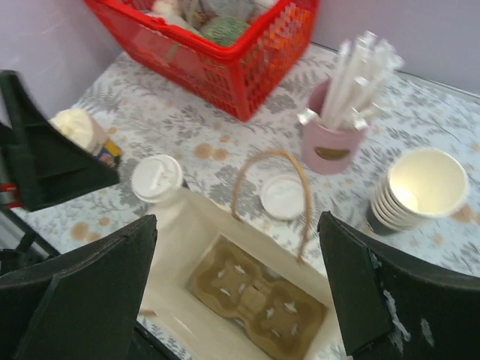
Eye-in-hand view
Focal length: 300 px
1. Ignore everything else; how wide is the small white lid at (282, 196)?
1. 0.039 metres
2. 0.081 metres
2
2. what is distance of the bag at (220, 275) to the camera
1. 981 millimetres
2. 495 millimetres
2
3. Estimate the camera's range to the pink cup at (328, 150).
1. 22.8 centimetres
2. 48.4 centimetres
2
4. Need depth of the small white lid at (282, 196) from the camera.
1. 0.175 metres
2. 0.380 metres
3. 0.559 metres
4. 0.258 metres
3
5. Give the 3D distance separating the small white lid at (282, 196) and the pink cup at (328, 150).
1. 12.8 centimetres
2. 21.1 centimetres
1
